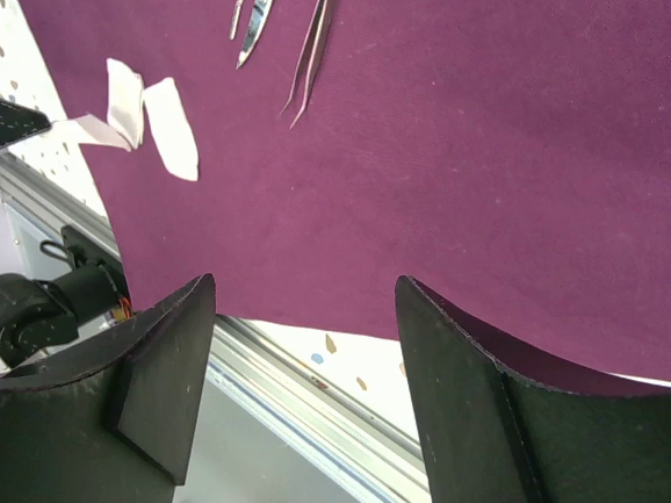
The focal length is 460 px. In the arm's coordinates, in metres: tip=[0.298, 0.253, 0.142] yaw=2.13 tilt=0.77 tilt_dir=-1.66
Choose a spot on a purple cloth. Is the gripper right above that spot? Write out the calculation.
Purple cloth: at (478, 151)
Going straight down, the gripper lands at: (455, 181)
Gap right in the image ≈ 0.010 m
Gap up in the image ≈ 0.017 m
Image right, in the arm's axes = (cos(yaw), sin(yaw)) = (cos(2.13), sin(2.13)) = (-0.531, 0.848)
Image up, in the arm's axes = (-sin(yaw), cos(yaw)) = (-0.848, -0.531)
Move = gap right × image right + gap up × image up = 0.010 × (-0.531, 0.848) + 0.017 × (-0.848, -0.531) = (-0.020, -0.001) m
New position = tip + move = (0.298, 0.253) + (-0.020, -0.001) = (0.278, 0.252) m
Distance to move = √((-0.020)² + (-0.001)²) = 0.02002 m
Lined up (within 0.02 m)? 0.02002 ≥ 0.02, so no
